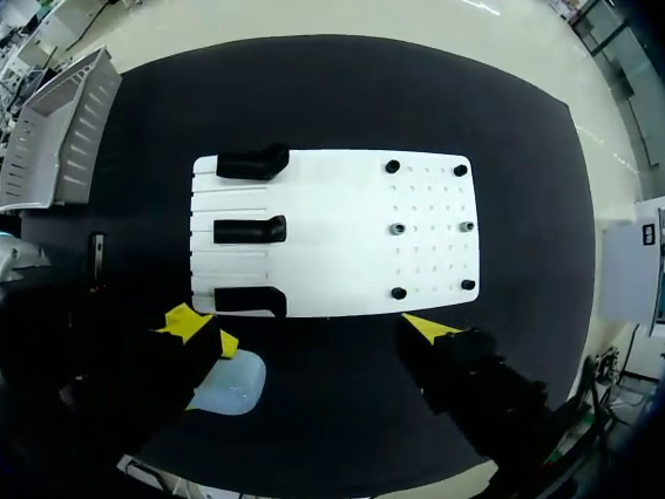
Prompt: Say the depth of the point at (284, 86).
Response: The point at (284, 86) is at a depth of 0.229 meters.

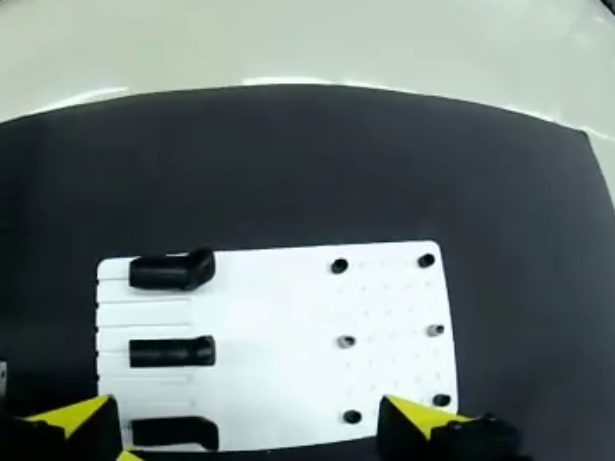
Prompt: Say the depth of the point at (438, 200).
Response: The point at (438, 200) is at a depth of 0.341 meters.

